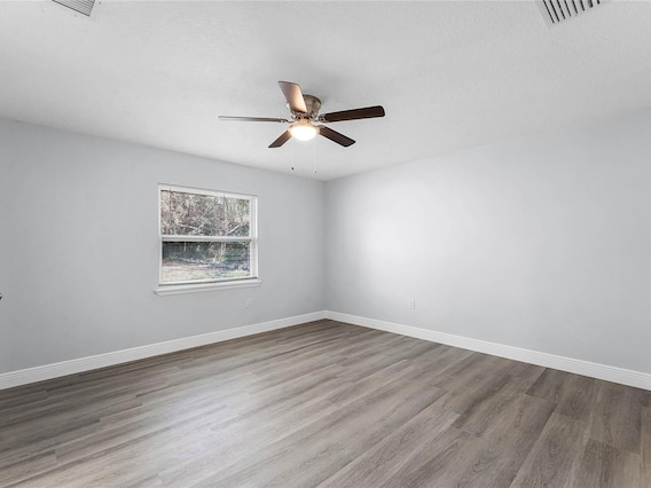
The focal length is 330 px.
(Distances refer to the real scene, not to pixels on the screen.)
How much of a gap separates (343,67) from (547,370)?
3.52 m

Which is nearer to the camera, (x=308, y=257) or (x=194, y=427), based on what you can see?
(x=194, y=427)

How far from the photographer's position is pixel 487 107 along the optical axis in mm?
2929

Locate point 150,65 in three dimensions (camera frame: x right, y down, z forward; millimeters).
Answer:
(-1192, -1218, 2293)

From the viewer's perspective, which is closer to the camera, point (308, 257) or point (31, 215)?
point (31, 215)

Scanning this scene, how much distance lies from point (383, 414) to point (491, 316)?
2.10 meters

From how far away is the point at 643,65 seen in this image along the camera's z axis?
224 cm

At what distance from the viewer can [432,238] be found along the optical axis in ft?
14.8

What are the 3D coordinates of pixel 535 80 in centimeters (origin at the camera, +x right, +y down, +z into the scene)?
(157, -122, 247)

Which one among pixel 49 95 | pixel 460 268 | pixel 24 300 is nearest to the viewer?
pixel 49 95

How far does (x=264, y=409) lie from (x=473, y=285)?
2.85 metres

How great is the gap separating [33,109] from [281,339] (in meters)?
3.61

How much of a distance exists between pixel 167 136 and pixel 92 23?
186 cm

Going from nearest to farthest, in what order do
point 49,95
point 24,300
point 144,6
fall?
point 144,6
point 49,95
point 24,300

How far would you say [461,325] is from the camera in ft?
13.9

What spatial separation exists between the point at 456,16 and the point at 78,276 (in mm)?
4093

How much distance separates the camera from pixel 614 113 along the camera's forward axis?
10.1 feet

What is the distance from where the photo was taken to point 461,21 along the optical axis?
1848 mm

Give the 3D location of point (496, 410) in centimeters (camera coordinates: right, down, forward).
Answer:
(136, 132, 261)

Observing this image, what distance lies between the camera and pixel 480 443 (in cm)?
218

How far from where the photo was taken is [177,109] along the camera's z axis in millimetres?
2982

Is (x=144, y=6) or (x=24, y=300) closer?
(x=144, y=6)

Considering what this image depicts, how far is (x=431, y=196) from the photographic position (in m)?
4.53
